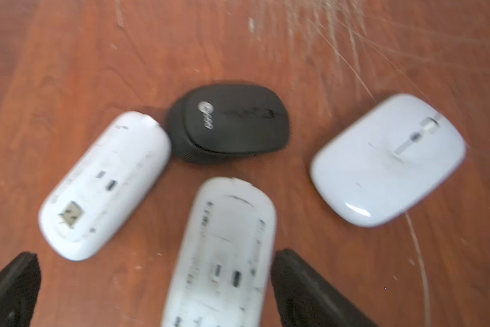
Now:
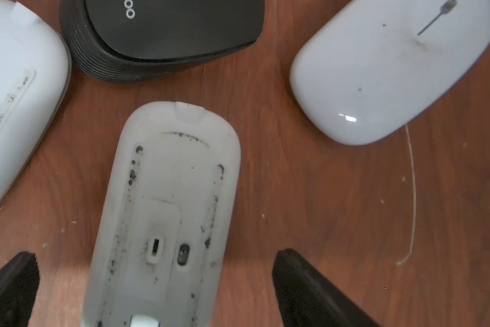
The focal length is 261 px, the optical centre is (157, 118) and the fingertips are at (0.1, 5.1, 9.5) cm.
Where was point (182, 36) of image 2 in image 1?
[238, 140]
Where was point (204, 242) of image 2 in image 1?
[251, 272]
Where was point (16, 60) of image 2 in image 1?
[143, 145]
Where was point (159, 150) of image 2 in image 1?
[222, 205]
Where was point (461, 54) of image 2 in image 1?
[431, 168]
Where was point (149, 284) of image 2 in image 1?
[213, 296]
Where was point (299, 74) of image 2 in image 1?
[316, 171]
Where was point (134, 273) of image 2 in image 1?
[203, 286]
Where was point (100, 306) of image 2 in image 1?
[179, 306]
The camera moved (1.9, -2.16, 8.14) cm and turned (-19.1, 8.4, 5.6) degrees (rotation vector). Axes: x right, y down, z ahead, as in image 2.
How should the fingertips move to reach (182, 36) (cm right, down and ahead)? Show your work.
In image 1: (238, 140)
Lens distortion: small
With the camera's turn undone = (238, 140) rotated by (19.1, -8.4, -5.6) degrees = (197, 46)
Shift in x = 197 - 182 = 15 px
Pixels from centre = 197 - 157 = 40 px
Depth = (focal length * move right - pixels from centre * move ahead) / shift = (261 * 1.9 - 40 * 8.14) / 15 = (495.9 - 325.6) / 15 = 170.3 / 15 = 11.4 cm
Right of the camera ≈ 1.1 cm
Down from the camera ≈ -3.3 cm
From the fingertips = (right, down, depth) - fingertips = (1.1, -3.3, 11.4) - (0.1, 5.1, 9.5) = (1.0, -8.4, 1.9) cm
If I closed now, would that point be between the fingertips? no
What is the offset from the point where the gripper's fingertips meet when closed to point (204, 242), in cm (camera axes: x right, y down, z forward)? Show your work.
In image 1: (251, 272)
Lens distortion: small
With the camera's turn undone = (251, 272) rotated by (19.1, -8.4, -5.6) degrees = (210, 161)
Shift in y = 161 - 242 = -81 px
Pixels from centre = 161 - 118 = 43 px
Depth = (focal length * move down - pixels from centre * move ahead) / shift = (261 * (-2.16) - 43 * 8.14) / (-81) = (-563.76 - 350.02) / (-81) = -913.78 / (-81) = 11.3 cm
Right of the camera ≈ 2.1 cm
Down from the camera ≈ 5.0 cm
From the fingertips = (right, down, depth) - fingertips = (2.1, 5.0, 11.3) - (0.1, 5.1, 9.5) = (2.0, -0.1, 1.8) cm
If I closed now, would that point be between the fingertips? no
